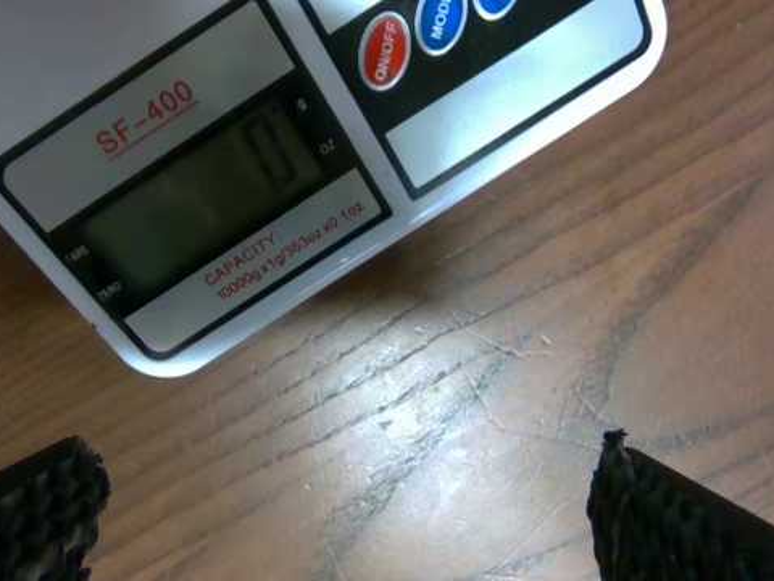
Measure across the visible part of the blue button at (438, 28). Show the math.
Physical size ≈ 1.1 cm
Edges: (415, 28), (463, 28)
Size in pixels = 463 − 415 = 48 px
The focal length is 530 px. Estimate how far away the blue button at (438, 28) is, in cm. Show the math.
Distance from the camera = focal length × physical size / size in pixels = 530 × 1.1 / 48 = 12.1 cm
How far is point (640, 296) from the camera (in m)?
0.153
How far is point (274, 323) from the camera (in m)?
0.144
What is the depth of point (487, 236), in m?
0.144
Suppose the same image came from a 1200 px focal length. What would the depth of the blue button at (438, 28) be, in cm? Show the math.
Distance from the camera = focal length × physical size / size in pixels = 1200 × 1.1 / 48 = 27.5 cm
